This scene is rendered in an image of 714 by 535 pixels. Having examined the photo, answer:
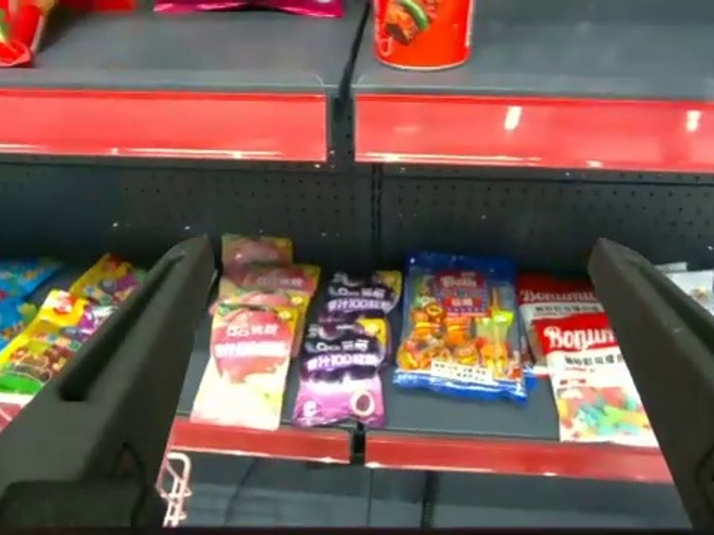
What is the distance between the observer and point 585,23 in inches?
14.46

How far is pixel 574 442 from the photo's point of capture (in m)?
0.544

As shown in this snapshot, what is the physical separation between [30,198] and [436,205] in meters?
0.627

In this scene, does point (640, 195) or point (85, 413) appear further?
point (640, 195)

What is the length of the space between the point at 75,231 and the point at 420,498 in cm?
76.8

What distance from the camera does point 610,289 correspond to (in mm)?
117

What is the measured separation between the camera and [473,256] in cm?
74.8

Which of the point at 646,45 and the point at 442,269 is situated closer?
the point at 646,45

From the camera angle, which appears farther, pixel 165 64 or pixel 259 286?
pixel 259 286

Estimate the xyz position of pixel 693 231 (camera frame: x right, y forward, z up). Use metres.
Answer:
(0.498, 0.690, 0.053)

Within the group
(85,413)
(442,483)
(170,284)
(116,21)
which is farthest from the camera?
(442,483)

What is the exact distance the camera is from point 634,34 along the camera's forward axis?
34.4 cm

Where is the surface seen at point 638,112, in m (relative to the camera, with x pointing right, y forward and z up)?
(0.160, 0.267, 0.088)

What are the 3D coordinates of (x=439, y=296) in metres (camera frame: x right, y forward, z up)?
(0.118, 0.672, -0.042)

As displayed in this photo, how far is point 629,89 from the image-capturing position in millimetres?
269

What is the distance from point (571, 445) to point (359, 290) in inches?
13.57

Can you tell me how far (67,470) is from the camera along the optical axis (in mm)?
67

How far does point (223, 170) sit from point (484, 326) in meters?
0.426

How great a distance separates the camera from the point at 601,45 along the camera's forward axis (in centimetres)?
32.3

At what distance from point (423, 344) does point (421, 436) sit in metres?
0.115

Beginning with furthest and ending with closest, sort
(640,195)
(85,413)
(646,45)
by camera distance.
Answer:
1. (640,195)
2. (646,45)
3. (85,413)

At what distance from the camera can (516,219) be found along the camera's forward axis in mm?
703

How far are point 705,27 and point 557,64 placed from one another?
153 millimetres
